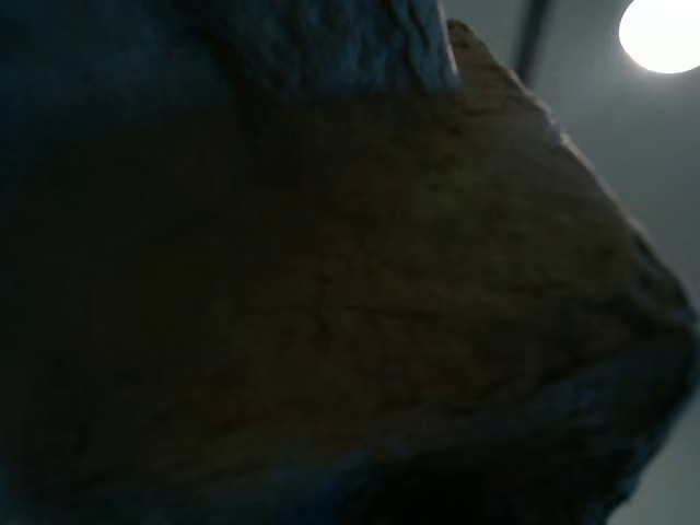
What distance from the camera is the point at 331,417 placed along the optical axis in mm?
79

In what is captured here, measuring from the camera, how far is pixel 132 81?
2.97 inches

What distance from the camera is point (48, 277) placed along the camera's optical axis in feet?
0.220

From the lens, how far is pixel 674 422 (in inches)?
2.19

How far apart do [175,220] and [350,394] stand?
1.72 inches

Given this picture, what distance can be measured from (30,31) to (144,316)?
4.4 cm

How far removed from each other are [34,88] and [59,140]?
11 mm

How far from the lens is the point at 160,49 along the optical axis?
0.074 meters

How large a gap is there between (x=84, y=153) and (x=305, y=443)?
0.063m

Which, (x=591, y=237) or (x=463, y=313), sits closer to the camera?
(x=591, y=237)

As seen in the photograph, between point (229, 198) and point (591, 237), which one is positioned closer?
point (591, 237)

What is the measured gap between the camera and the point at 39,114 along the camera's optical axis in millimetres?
74

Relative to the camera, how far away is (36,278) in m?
0.066

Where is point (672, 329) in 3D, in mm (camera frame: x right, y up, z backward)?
(36, -8, -50)

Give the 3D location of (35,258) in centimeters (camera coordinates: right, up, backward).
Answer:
(-4.8, 0.0, -6.6)

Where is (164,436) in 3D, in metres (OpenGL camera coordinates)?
(-0.030, -0.028, -0.070)

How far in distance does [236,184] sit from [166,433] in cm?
4.3

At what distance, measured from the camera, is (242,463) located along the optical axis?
7.2cm

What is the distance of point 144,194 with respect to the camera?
78 mm
